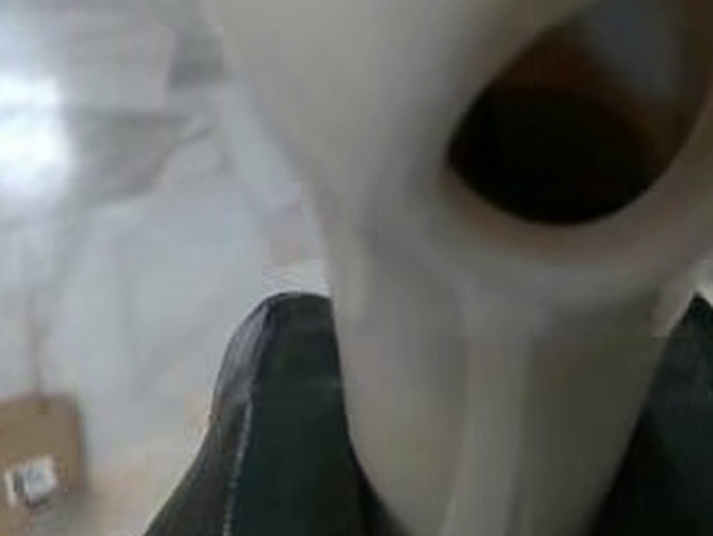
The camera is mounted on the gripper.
- How far from the spot at 636,522 is the spot at 149,372?
A) 105.8cm B) 224.8cm
- A
- From this vantage point, how far off is the spot at 539,474?
A) 26.3cm B) 6.5cm C) 13.1cm
- B
- Estimate the camera's range to the spot at 636,522.
A) 41.1cm B) 12.8cm C) 7.1cm D) 22.9cm
- C
